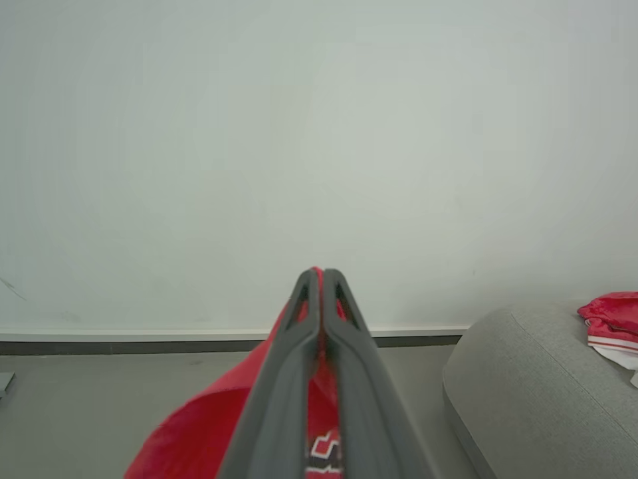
| point 537,284 observed depth | 94.1 cm |
| point 13,33 observed depth | 43.4 cm |
| point 150,374 observed depth | 69.5 cm |
| point 20,24 observed depth | 43.1 cm |
| point 288,50 observed depth | 52.7 cm |
| point 438,251 observed depth | 79.6 cm |
| 3D dist point 150,374 to point 438,251 | 73.1 cm |
